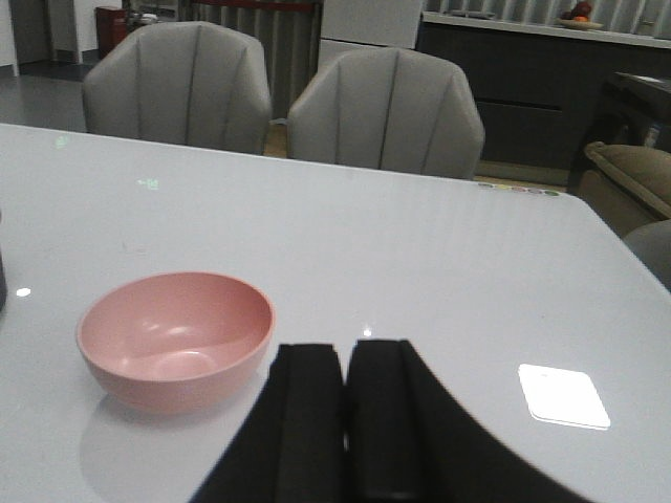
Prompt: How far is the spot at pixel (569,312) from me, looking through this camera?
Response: 550 mm.

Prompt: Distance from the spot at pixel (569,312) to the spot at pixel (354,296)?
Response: 229 mm.

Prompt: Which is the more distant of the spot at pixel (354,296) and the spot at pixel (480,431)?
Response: The spot at pixel (354,296).

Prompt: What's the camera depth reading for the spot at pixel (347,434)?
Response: 84 mm.

